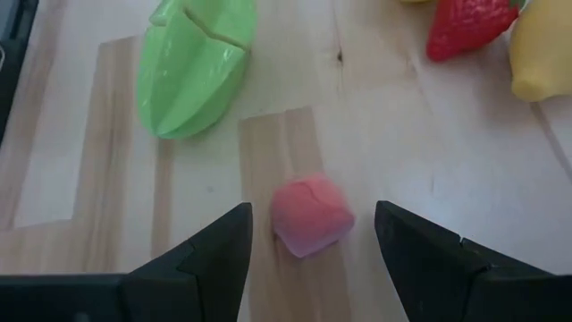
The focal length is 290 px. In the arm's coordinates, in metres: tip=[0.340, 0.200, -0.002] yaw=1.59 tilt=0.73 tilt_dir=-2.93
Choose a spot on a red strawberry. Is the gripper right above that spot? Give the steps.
Red strawberry: at (471, 21)
Going straight down, the gripper lands at: (315, 212)
Error right in the picture ≈ 0.067 m
Error up in the picture ≈ 0.076 m
Picture right, in the arm's axes = (cos(yaw), sin(yaw)) = (cos(1.59), sin(1.59)) = (-0.019, 1.000)
Picture up, in the arm's axes = (-sin(yaw), cos(yaw)) = (-1.000, -0.019)
Move = error right × picture right + error up × picture up = 0.067 × (-0.019, 1.000) + 0.076 × (-1.000, -0.019) = (-0.077, 0.066) m
New position = tip + move = (0.340, 0.200) + (-0.077, 0.066) = (0.263, 0.266) m
Length of the move = √((-0.077)² + 0.066²) = 0.101 m
Lined up (within 0.02 m)? 0.101 ≥ 0.02, so no
